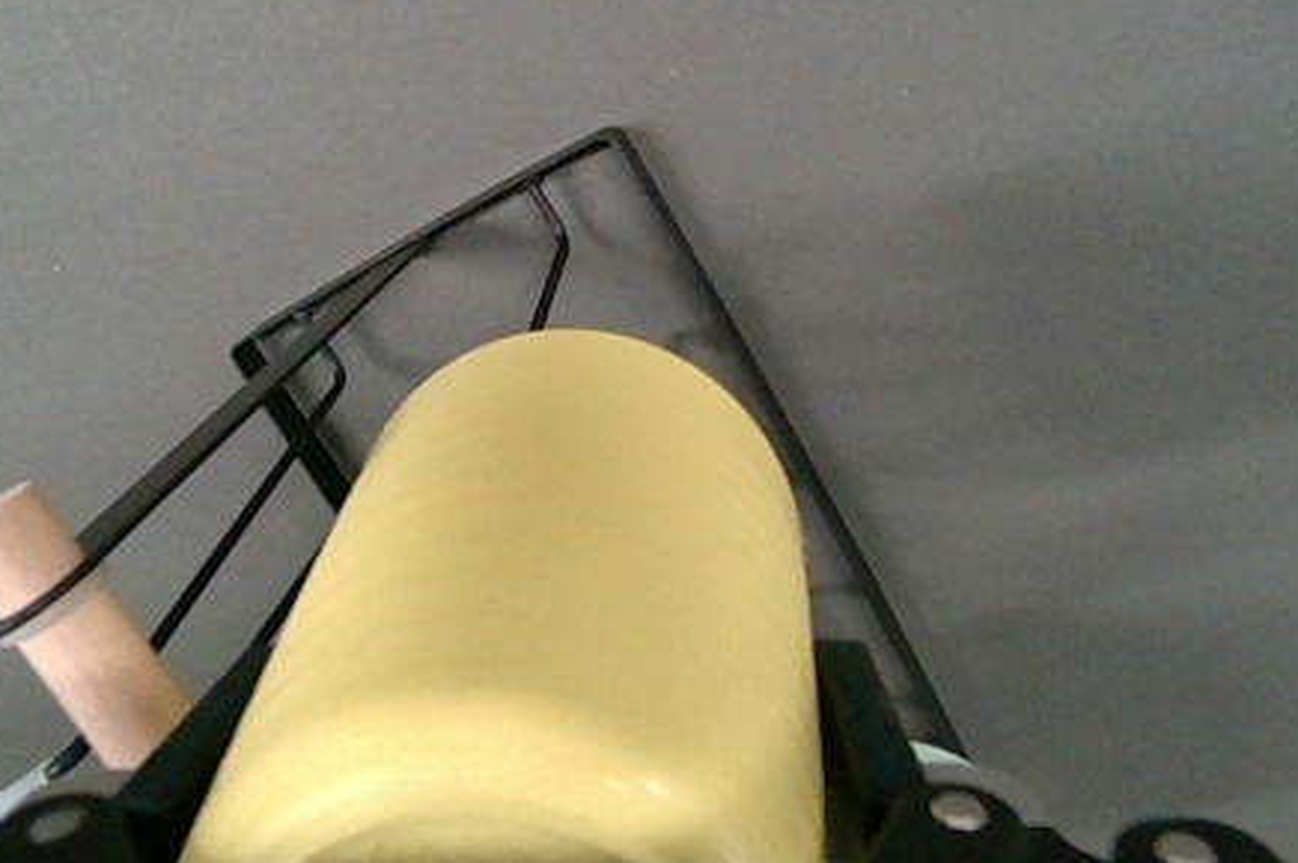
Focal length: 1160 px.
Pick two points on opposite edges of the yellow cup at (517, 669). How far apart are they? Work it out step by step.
Actual span ≈ 5.7 cm
Edges: (266, 669), (811, 669)
Span in pixels = 811 − 266 = 545 px
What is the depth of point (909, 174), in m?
0.294
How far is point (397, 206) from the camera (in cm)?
31.9
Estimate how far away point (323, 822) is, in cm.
9.5
